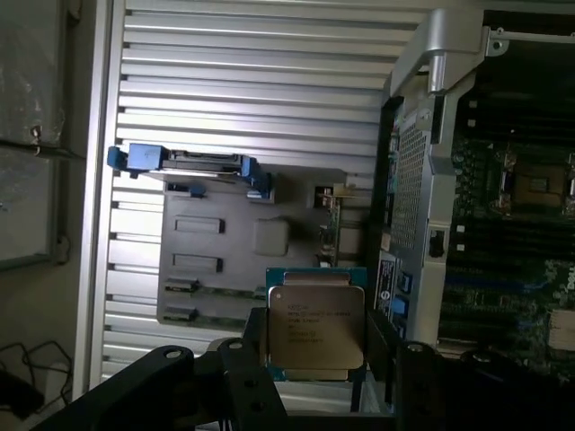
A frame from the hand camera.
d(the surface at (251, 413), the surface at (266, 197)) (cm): 33.5
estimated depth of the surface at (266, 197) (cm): 40.0
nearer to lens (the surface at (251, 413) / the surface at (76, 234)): surface at (251, 413)
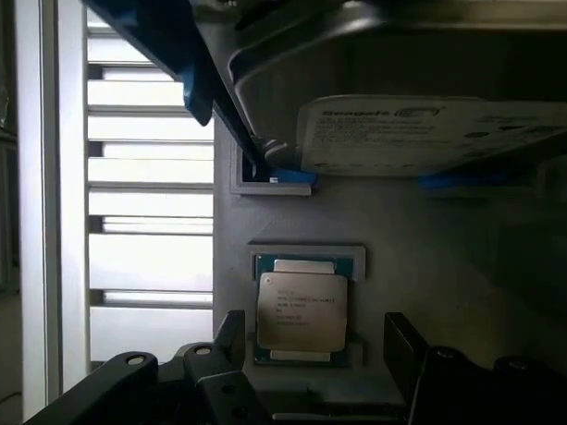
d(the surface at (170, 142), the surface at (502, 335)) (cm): 19.8
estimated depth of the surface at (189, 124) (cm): 19.1
